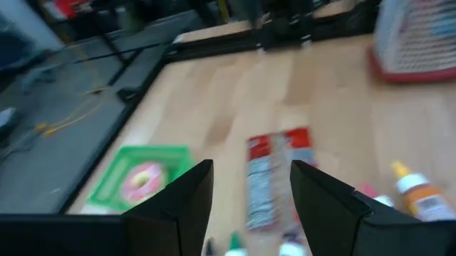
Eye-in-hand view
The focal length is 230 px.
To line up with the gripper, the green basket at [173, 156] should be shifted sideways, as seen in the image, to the right.
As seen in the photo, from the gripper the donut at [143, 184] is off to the left.
